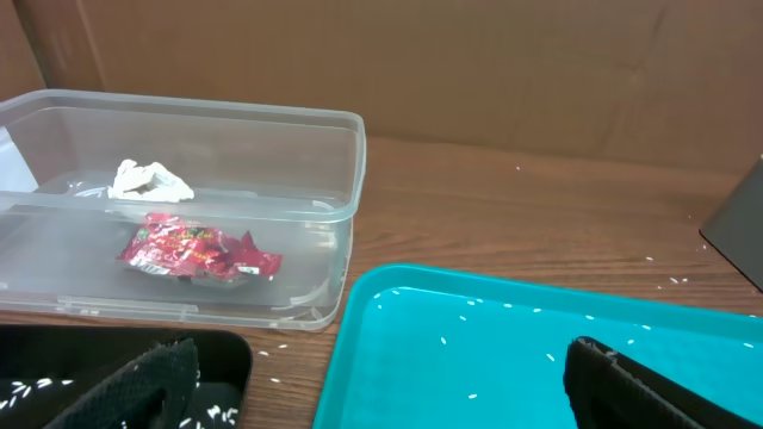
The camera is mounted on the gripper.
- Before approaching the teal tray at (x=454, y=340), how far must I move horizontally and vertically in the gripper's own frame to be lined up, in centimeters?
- 5.5 centimetres to the right and 14.2 centimetres down
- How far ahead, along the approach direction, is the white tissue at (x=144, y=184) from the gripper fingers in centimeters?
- 27.0 centimetres
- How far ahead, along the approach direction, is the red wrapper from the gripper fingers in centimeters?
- 15.0 centimetres
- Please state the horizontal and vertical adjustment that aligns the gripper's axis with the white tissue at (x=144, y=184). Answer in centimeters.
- 22.6 centimetres to the left and 6.1 centimetres down
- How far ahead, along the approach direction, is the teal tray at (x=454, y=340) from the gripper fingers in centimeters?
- 15.2 centimetres
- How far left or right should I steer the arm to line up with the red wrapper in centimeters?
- 13.6 centimetres to the left
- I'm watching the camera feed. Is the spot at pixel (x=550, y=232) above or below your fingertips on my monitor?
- above
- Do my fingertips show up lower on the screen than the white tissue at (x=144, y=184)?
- yes
